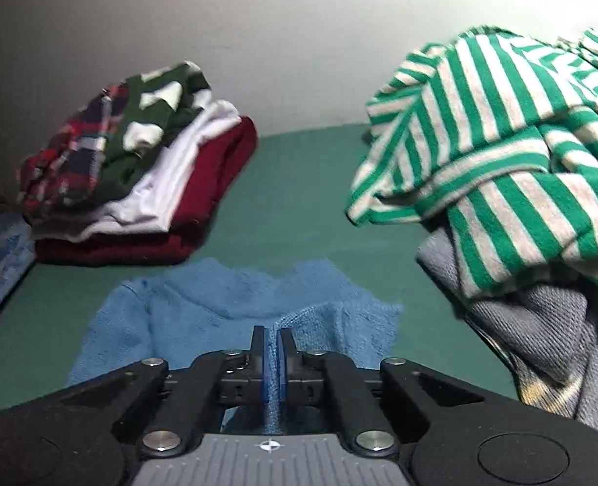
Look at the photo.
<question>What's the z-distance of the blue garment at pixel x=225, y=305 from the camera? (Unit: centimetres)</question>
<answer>24.1 centimetres</answer>
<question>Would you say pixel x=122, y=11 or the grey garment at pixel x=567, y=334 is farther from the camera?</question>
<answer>pixel x=122, y=11</answer>
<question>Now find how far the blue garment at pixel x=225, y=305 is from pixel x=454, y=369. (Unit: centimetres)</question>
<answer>15.2 centimetres</answer>
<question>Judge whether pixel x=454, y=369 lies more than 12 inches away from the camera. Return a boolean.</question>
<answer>false</answer>
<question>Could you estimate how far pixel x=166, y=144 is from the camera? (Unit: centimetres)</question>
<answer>31.8 centimetres</answer>
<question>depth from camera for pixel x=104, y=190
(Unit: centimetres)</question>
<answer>28.4 centimetres</answer>
